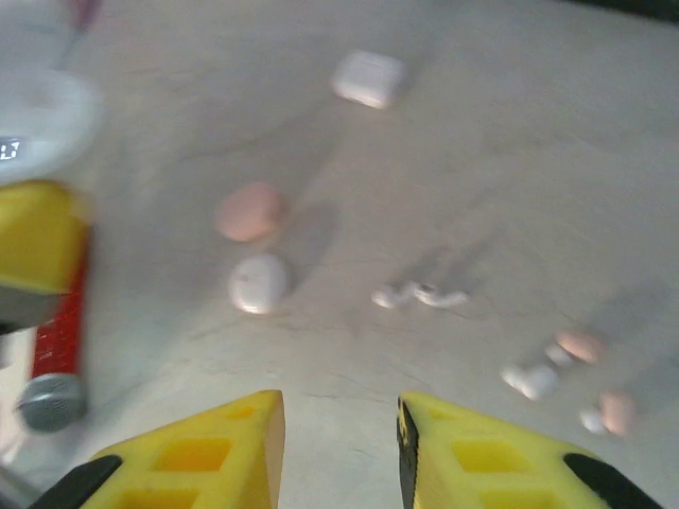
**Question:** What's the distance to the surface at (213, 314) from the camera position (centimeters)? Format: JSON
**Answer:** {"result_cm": 36.5}

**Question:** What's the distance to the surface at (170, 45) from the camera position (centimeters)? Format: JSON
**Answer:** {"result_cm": 53.6}

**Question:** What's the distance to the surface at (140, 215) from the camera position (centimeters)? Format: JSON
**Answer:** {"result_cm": 45.1}

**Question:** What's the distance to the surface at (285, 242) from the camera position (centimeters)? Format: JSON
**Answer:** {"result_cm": 35.7}

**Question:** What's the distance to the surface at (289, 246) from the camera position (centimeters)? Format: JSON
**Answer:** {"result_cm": 35.4}

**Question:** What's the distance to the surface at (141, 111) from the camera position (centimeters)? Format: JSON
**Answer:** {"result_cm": 51.5}

